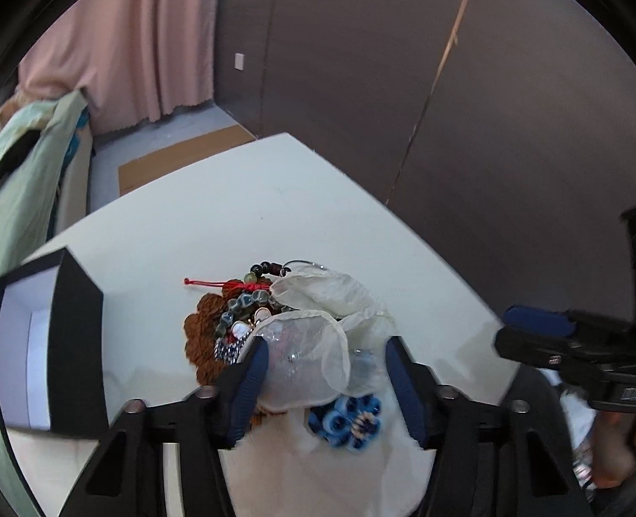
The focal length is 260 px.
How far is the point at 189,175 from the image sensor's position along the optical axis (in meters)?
0.238

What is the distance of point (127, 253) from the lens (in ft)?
0.570

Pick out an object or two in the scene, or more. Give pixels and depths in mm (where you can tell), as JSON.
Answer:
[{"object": "white table", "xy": [305, 216], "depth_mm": 217}, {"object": "dark wall", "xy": [512, 128], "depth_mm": 324}, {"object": "red cord", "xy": [213, 284]}, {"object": "open black box", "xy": [74, 343]}]

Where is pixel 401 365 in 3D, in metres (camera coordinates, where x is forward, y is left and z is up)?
(0.090, -0.032, -0.040)

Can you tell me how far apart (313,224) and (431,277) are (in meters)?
0.105

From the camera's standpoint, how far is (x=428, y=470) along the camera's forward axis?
0.344 ft

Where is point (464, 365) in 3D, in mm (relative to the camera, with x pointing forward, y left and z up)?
(150, -103, -74)

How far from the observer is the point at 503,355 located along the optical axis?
10.6 centimetres

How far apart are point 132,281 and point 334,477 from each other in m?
0.191

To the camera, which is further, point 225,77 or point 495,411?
point 225,77

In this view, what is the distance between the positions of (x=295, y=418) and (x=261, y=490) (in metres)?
0.049

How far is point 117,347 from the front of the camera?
0.129 m

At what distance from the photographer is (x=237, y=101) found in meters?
1.120

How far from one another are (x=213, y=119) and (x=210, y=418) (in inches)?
61.46

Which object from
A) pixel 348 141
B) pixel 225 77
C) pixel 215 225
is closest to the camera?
pixel 215 225

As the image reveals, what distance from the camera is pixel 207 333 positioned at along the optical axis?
0.427 ft

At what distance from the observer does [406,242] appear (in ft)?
0.695

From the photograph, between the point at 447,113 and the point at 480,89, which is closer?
the point at 480,89
